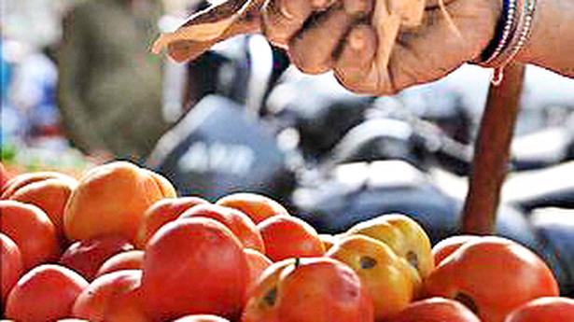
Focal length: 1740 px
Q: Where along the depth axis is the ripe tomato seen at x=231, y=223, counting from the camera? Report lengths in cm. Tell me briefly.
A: 125 centimetres or so.
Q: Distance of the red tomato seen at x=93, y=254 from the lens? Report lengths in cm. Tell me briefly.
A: Close to 129 centimetres.
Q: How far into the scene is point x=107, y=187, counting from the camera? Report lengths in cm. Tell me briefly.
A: 133 centimetres or so.
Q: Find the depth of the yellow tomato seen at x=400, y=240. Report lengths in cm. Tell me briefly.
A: About 128 centimetres.
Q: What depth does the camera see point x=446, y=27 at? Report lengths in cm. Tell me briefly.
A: Depth: 129 centimetres.
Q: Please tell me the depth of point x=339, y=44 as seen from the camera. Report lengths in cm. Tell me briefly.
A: Approximately 124 centimetres.
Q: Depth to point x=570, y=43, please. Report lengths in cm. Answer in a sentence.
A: Its depth is about 139 centimetres.
